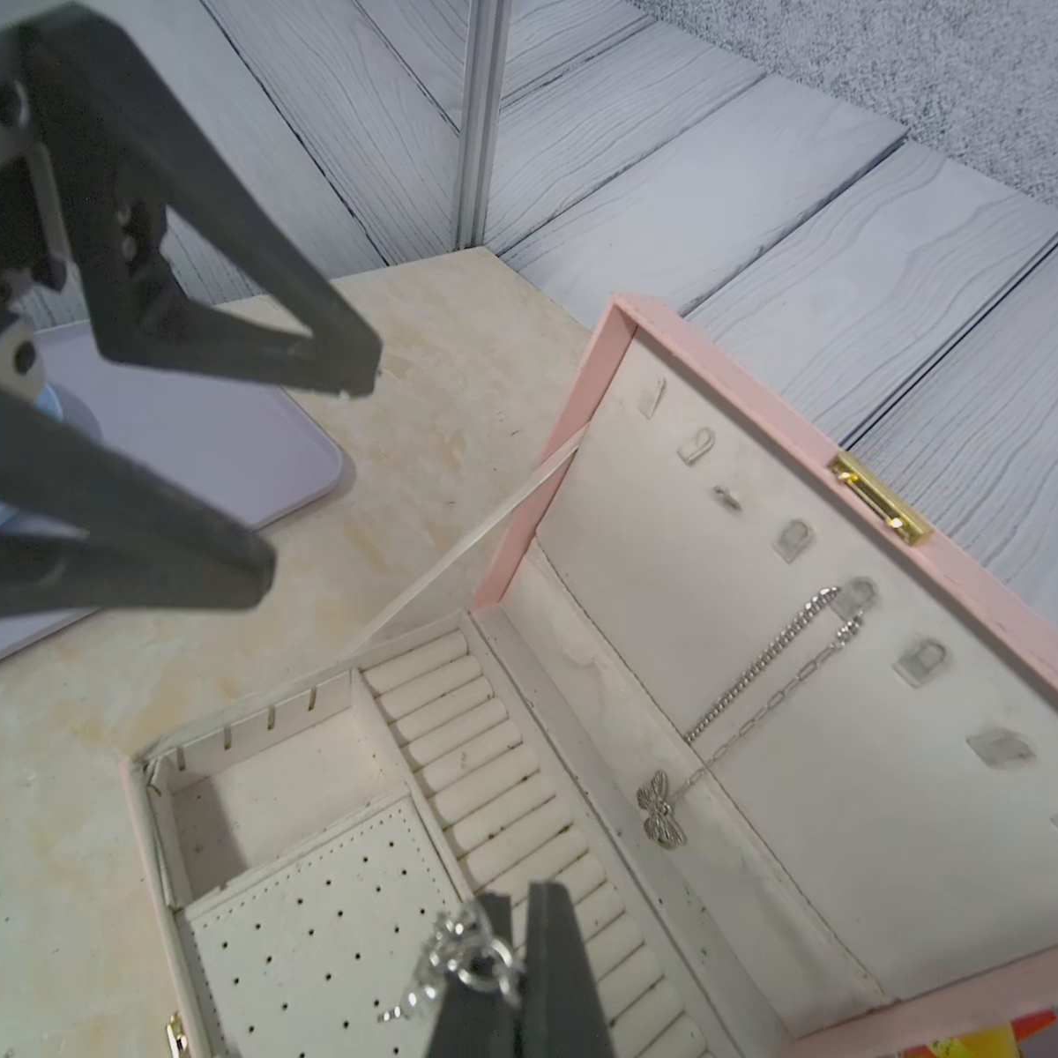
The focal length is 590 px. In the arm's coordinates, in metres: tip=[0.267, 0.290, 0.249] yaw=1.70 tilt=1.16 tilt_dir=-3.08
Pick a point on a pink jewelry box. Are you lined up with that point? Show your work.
Pink jewelry box: pixel (968, 846)
Going straight down, the gripper lands at: (426, 1024)
Offset right in the picture ≈ 0.145 m
Offset up in the picture ≈ 0.030 m
Picture right, in the arm's axes = (cos(yaw), sin(yaw)) = (cos(1.70), sin(1.70)) = (-0.129, 0.992)
Picture up, in the arm's axes = (-sin(yaw), cos(yaw)) = (-0.992, -0.129)
Move = offset right × picture right + offset up × picture up = 0.145 × (-0.129, 0.992) + 0.030 × (-0.992, -0.129) = (-0.048, 0.140) m
Goal = tip + move = (0.267, 0.290) + (-0.048, 0.140) = (0.219, 0.430) m
Distance to move = √((-0.048)² + 0.140²) = 0.148 m
Lined up (within 0.02 m)? 0.148 ≥ 0.02, so no
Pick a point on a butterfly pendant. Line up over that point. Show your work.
Butterfly pendant: pixel (663, 828)
Going straight down, the gripper lands at: (426, 1024)
Offset right in the picture ≈ 0.093 m
Offset up in the picture ≈ 0.061 m
Picture right, in the arm's axes = (cos(yaw), sin(yaw)) = (cos(1.70), sin(1.70)) = (-0.129, 0.992)
Picture up, in the arm's axes = (-sin(yaw), cos(yaw)) = (-0.992, -0.129)
Move = offset right × picture right + offset up × picture up = 0.093 × (-0.129, 0.992) + 0.061 × (-0.992, -0.129) = (-0.073, 0.084) m
Goal = tip + move = (0.267, 0.290) + (-0.073, 0.084) = (0.194, 0.374) m
Distance to move = √((-0.073)² + 0.084²) = 0.111 m
Lined up already (within 0.02 m)? 0.111 ≥ 0.02, so no
